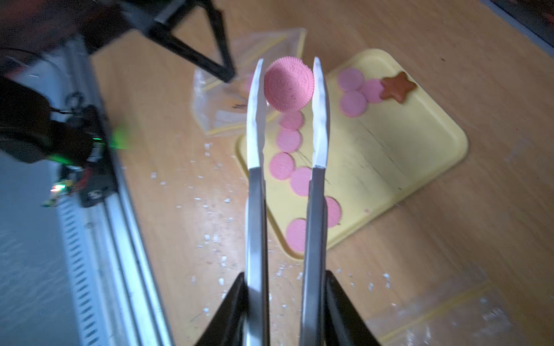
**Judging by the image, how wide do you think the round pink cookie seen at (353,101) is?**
around 43 mm

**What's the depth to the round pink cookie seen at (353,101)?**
around 324 mm

